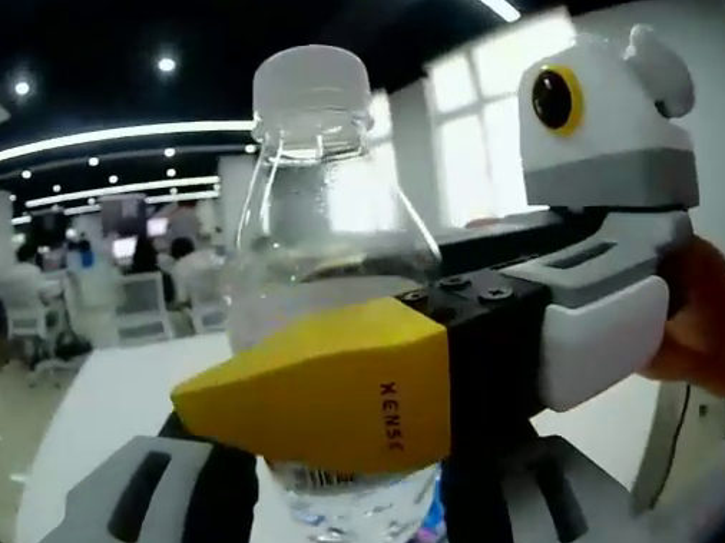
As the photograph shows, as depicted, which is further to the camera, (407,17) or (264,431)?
(407,17)

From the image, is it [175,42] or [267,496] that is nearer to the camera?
[267,496]

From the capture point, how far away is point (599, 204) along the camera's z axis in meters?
0.082

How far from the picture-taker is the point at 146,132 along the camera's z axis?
2.948m

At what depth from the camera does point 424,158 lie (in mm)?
3033

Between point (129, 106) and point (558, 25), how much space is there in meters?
4.820

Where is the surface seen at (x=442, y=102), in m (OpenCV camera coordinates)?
(0.833, -1.685, 2.665)

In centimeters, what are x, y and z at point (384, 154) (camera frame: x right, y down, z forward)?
(28.4, -142.7, 351.9)

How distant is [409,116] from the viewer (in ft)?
10.061

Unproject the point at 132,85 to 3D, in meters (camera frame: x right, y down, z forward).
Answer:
(-2.635, -2.085, 2.239)

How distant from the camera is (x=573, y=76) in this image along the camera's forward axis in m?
0.072

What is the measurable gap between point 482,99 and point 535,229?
9.432 ft

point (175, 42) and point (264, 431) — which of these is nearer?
point (264, 431)

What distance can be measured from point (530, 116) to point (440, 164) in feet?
10.018

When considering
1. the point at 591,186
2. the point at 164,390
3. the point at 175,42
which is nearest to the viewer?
the point at 591,186

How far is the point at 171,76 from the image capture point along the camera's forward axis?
2.400m

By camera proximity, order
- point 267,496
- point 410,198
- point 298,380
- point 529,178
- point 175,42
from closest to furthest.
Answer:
1. point 298,380
2. point 529,178
3. point 267,496
4. point 175,42
5. point 410,198

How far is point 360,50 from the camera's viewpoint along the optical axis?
273.0cm

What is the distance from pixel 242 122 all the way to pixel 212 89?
71.0 cm

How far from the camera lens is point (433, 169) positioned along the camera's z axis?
9.744ft

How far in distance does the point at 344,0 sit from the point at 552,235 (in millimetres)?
2896

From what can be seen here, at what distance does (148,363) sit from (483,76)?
10.124ft

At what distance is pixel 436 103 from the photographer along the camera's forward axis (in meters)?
2.732
